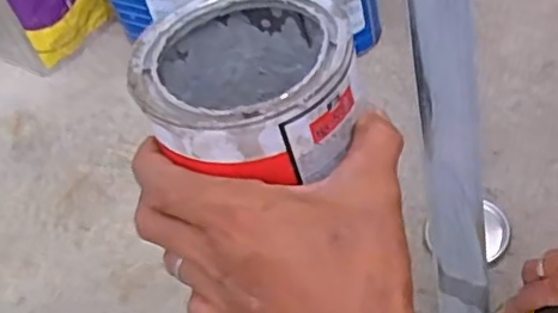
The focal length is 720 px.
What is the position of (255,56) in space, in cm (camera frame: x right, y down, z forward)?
(-1.2, -5.6, 41.5)

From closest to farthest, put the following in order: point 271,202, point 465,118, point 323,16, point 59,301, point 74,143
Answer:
1. point 271,202
2. point 323,16
3. point 465,118
4. point 59,301
5. point 74,143

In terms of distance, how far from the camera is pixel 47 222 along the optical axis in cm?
89.3

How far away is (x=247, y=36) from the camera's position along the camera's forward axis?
40.5cm

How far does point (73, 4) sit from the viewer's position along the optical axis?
104.2 centimetres

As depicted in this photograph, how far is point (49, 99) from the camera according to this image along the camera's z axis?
3.316 feet

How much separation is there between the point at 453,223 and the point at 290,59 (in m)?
0.275

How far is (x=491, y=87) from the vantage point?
885 mm

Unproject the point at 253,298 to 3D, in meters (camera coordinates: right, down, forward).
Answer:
(-0.010, 0.060, 0.306)

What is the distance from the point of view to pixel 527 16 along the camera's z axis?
3.126 feet

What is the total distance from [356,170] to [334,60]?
5.2 centimetres

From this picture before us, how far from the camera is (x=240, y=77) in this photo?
1.387ft

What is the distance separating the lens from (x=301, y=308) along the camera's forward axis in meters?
0.291

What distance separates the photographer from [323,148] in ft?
1.093

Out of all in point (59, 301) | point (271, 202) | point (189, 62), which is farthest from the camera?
point (59, 301)

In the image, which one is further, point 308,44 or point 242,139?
point 308,44

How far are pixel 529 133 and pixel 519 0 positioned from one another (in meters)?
0.248

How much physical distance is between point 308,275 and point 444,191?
0.342m

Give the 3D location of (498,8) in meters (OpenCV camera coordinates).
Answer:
(0.305, -0.208, 0.972)

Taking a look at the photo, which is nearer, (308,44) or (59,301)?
(308,44)

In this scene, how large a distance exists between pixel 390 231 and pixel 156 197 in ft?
0.355

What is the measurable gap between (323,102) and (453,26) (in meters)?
0.254
